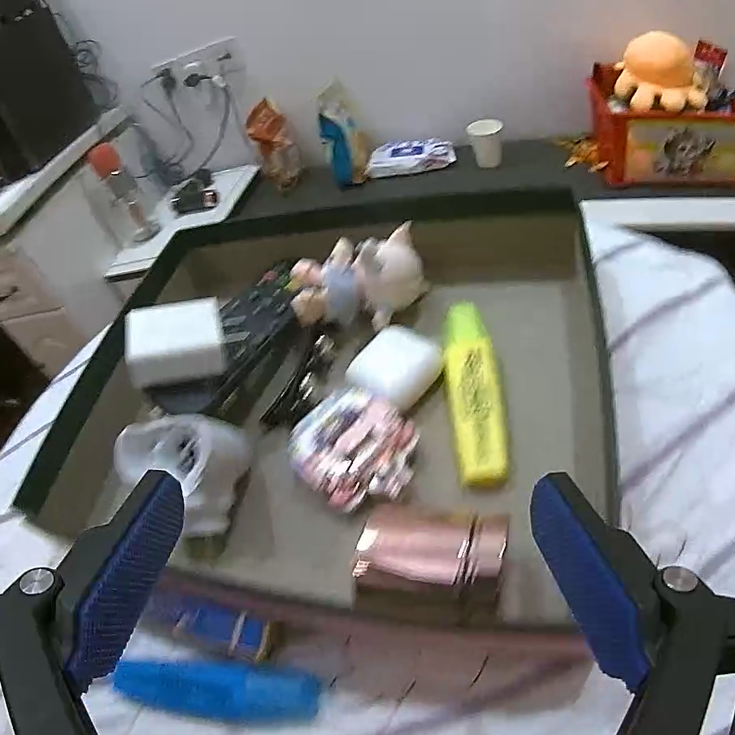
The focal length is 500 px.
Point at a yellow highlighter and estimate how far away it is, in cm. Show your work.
Location: (478, 418)
Edges: (448, 397), (501, 389)
Size in pixels = sqrt((501 - 448)**2 + (397 - 389)**2) = 54 px
True size ~ 2.6 cm
Distance from the camera = focal length * true size / size in pixels = 500 * 2.6 / 54 = 24.1 cm
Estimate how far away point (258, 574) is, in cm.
21.2
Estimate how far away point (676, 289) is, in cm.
25.1
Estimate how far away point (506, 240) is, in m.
0.287
